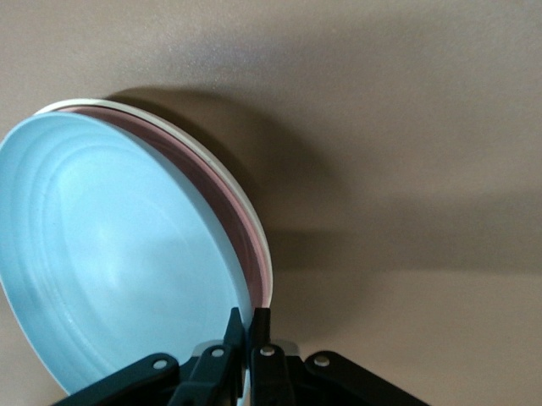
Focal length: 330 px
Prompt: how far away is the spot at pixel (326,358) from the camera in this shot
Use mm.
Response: 109 millimetres from the camera.

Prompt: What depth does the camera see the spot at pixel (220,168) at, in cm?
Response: The depth is 15.6 centimetres.

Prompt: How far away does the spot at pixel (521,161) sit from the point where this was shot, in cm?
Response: Somewhere near 14.5 centimetres.

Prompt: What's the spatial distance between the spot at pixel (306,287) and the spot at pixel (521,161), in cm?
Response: I'd say 13.8 centimetres.

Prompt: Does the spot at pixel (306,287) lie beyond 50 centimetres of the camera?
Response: no

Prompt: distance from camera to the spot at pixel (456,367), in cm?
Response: Approximately 21.3 centimetres.

